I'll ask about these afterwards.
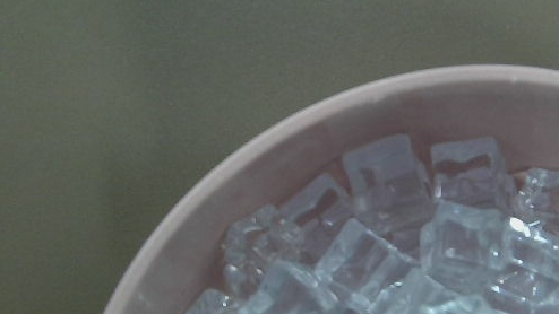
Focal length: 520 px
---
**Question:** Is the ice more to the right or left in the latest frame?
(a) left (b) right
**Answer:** b

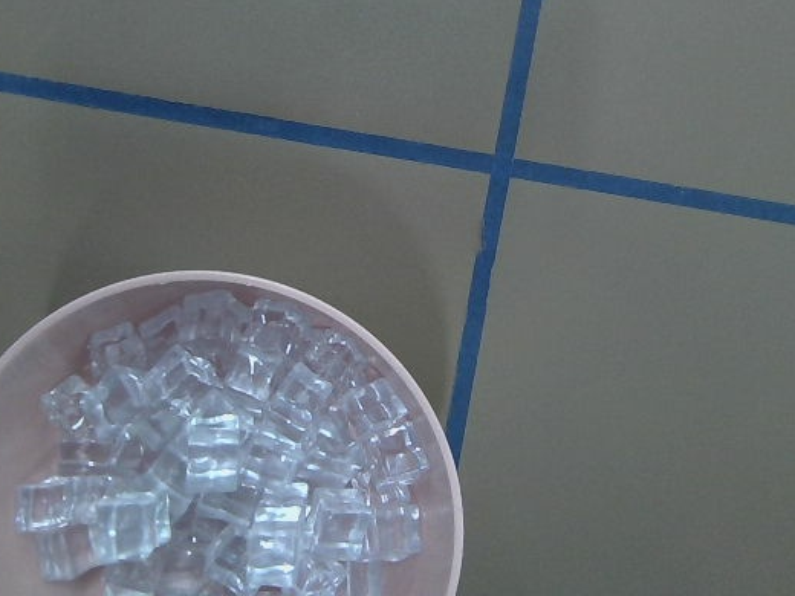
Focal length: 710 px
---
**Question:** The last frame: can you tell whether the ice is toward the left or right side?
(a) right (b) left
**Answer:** b

